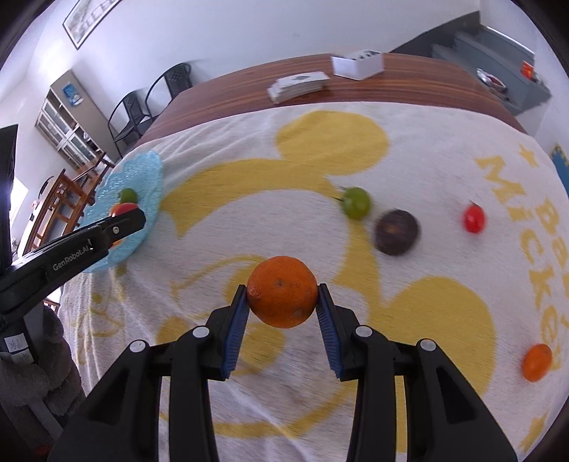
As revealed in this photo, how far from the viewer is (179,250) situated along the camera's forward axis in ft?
0.777

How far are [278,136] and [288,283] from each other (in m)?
0.248

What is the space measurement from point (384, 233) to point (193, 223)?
0.211m

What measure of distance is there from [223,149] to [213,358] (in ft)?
0.992

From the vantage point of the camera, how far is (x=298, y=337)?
0.523 feet

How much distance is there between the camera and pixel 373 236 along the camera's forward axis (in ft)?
0.610

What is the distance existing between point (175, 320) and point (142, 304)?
0.060m

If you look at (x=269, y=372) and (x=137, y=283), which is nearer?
(x=269, y=372)

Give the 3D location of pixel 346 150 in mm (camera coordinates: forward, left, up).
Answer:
(244, -78, 101)

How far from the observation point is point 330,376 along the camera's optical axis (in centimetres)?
13.7

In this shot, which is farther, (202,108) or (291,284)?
(202,108)

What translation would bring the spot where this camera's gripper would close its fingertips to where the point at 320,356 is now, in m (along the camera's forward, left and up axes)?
(0.018, -0.028, -0.058)

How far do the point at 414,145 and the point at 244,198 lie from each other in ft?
0.732

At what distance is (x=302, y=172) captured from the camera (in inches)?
9.63

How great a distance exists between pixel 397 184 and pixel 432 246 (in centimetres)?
7.6

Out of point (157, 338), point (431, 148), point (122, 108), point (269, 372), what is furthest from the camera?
point (122, 108)

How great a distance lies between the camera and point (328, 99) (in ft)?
1.067

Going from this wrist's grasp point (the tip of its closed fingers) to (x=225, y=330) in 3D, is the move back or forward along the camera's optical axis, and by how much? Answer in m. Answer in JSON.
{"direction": "back", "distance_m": 0.053}

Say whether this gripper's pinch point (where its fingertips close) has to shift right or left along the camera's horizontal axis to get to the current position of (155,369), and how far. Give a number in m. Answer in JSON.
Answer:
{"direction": "left", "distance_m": 0.047}

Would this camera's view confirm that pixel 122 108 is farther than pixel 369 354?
Yes

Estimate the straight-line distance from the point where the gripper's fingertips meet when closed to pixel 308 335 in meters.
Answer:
0.056

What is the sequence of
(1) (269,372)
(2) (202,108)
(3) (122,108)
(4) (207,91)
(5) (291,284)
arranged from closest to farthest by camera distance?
1. (5) (291,284)
2. (1) (269,372)
3. (2) (202,108)
4. (4) (207,91)
5. (3) (122,108)

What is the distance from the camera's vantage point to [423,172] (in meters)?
0.203

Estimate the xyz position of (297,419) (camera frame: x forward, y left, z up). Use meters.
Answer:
(0.121, -0.011, -0.141)

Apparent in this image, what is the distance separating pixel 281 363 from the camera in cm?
15.0

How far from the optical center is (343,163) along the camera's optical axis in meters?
0.236

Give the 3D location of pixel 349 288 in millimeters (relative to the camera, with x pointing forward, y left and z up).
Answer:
(170, -55, -45)
